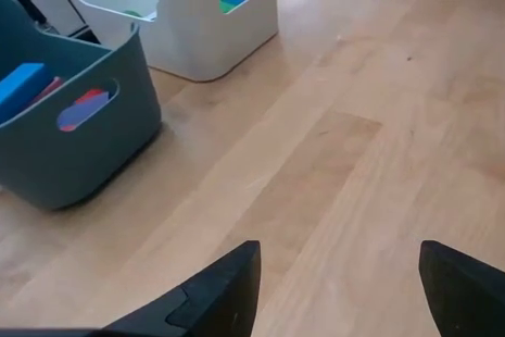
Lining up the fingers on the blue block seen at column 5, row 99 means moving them 237 millimetres to the left and 37 millimetres up.
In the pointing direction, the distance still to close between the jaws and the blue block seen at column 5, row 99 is 177 millimetres.
